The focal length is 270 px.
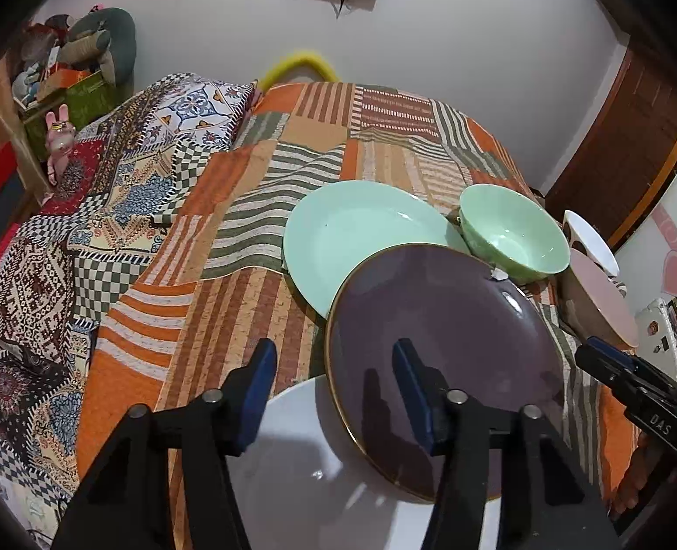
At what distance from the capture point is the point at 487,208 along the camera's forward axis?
0.927 ft

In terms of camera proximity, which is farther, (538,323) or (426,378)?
(538,323)

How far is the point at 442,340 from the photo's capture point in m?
0.176

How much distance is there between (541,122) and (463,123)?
1.570 meters

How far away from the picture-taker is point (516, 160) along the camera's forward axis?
63.60 inches

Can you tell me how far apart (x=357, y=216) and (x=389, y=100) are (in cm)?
47.8

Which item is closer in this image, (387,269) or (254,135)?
(387,269)

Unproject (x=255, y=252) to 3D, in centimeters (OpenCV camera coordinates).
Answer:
(-7.0, -1.9, 21.9)

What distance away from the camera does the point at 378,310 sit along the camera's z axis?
0.555 ft

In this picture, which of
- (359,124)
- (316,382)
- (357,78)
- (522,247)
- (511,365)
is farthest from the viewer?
(357,78)

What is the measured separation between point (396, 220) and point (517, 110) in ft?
6.000

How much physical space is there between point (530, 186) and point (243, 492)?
2.624 m

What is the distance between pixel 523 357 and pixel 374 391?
13.8cm

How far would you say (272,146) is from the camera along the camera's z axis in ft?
1.286

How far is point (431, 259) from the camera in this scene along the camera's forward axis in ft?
0.669

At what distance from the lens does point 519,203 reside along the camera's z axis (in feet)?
0.913

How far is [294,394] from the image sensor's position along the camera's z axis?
0.140 metres

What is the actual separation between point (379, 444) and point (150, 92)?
79.8cm

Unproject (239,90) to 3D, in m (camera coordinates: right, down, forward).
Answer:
(-0.221, -0.414, 0.468)

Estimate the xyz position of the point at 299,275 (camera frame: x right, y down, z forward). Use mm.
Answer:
(-29, 1, 200)

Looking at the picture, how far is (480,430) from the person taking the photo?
0.193ft

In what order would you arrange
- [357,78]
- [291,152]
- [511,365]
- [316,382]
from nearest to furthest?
[316,382] → [511,365] → [291,152] → [357,78]

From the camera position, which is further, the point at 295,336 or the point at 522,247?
the point at 522,247
